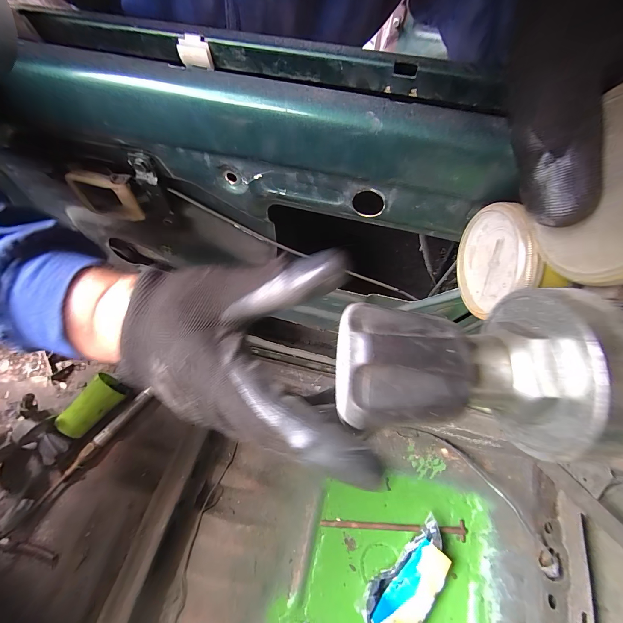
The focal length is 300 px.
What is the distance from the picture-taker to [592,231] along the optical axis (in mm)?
112

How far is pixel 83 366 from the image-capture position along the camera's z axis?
72.1cm

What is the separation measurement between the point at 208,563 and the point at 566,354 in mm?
696

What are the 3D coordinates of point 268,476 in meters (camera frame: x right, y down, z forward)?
(-0.087, 0.337, 0.602)

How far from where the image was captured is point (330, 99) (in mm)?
168

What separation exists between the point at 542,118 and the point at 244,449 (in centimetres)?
66.2

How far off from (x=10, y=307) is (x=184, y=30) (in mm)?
202

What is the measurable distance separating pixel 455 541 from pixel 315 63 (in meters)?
0.843

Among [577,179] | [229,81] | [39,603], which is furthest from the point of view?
[39,603]

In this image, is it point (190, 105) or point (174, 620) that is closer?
point (190, 105)

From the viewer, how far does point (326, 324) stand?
41.2 cm

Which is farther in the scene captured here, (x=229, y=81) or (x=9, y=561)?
(x=9, y=561)

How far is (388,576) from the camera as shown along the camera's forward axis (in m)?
0.589

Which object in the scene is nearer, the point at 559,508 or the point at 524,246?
the point at 524,246

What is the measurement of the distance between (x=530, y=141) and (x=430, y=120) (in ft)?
0.207

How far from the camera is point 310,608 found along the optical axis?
22.59 inches

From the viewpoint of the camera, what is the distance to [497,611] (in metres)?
0.564

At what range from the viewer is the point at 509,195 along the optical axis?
173 mm

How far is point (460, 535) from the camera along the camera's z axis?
63.2 centimetres

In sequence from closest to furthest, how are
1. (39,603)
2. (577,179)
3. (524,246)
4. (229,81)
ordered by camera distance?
(577,179)
(524,246)
(229,81)
(39,603)

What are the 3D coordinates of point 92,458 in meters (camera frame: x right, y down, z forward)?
(-0.458, 0.309, 0.619)

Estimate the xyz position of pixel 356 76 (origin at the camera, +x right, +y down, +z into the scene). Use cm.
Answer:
(2.8, -14.9, 18.7)

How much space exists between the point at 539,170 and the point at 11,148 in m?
0.409
